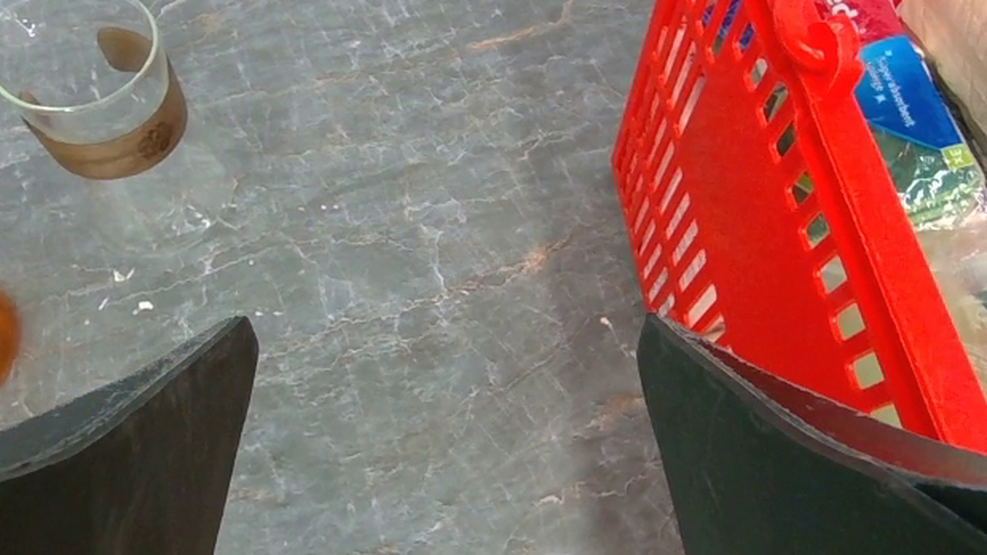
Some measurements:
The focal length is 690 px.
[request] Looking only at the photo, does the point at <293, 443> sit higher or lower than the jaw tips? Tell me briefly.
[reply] The point at <293, 443> is lower in the photo.
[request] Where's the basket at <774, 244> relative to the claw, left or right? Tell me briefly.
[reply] The basket at <774, 244> is positioned to the gripper's right.
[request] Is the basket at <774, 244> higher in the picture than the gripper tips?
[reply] Yes.
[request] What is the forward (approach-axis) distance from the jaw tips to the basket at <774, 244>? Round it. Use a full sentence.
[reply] The fingertips would draw level with the basket at <774, 244> after a forward move of 3 in.
